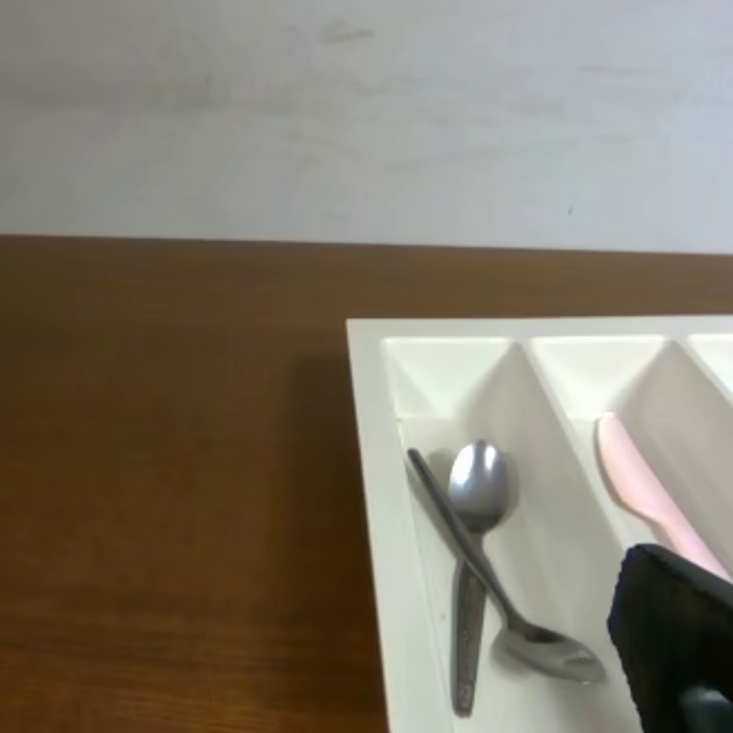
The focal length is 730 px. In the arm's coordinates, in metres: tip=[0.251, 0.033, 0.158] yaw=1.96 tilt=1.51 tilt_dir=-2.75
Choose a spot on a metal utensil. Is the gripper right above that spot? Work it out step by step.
Metal utensil: at (531, 642)
Where the gripper would land: below the image
Offset right in the image ≈ 0.096 m
Offset up in the image ≈ 0.118 m
Image right, in the arm's axes = (cos(yaw), sin(yaw)) = (cos(1.96), sin(1.96)) = (-0.379, 0.925)
Image up, in the arm's axes = (-sin(yaw), cos(yaw)) = (-0.925, -0.379)
Move = offset right · image right + offset up · image up = 0.096 · (-0.379, 0.925) + 0.118 · (-0.925, -0.379) = (-0.146, 0.044) m
Target = tip + move = (0.251, 0.033) + (-0.146, 0.044) = (0.105, 0.077) m
Length of the move = √((-0.146)² + 0.044²) = 0.152 m
Lined up (within 0.02 m)? 0.152 ≥ 0.02, so no
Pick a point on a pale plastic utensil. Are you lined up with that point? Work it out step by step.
Pale plastic utensil: at (640, 489)
Where the gripper would land: below the image
Offset right in the image ≈ 0.172 m
Offset up in the image ≈ 0.200 m
Image right, in the arm's axes = (cos(yaw), sin(yaw)) = (cos(1.96), sin(1.96)) = (-0.379, 0.925)
Image up, in the arm's axes = (-sin(yaw), cos(yaw)) = (-0.925, -0.379)
Move = offset right · image right + offset up · image up = 0.172 · (-0.379, 0.925) + 0.200 · (-0.925, -0.379) = (-0.250, 0.083) m
Target = tip + move = (0.251, 0.033) + (-0.250, 0.083) = (0.001, 0.116) m
Length of the move = √((-0.250)² + 0.083²) = 0.263 m
Lined up (within 0.02 m)? 0.263 ≥ 0.02, so no
